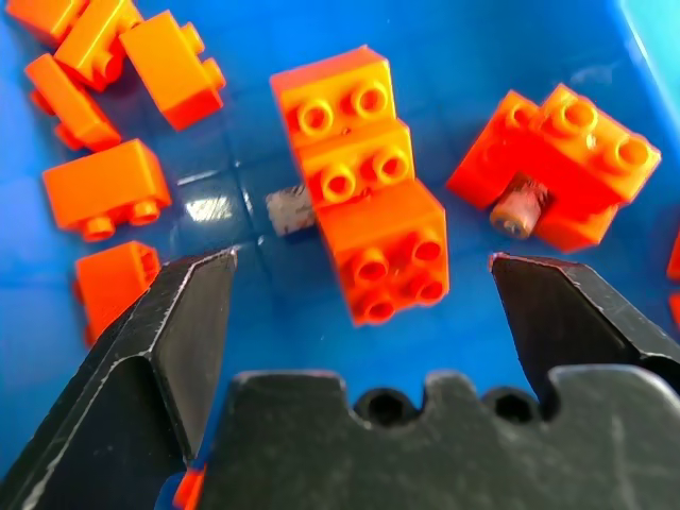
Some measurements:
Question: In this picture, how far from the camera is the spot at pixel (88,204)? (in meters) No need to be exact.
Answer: I'd estimate 0.13 meters.

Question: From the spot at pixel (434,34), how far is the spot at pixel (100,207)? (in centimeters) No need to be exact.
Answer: Approximately 13 centimeters.

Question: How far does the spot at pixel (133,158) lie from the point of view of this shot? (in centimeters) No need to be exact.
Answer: It's 13 centimeters away.

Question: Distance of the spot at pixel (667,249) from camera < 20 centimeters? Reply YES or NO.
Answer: YES

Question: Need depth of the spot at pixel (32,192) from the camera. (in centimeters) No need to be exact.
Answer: The camera is 13 centimeters from the spot at pixel (32,192).

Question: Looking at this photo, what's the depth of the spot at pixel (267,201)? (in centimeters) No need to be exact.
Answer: Roughly 14 centimeters from the viewpoint.

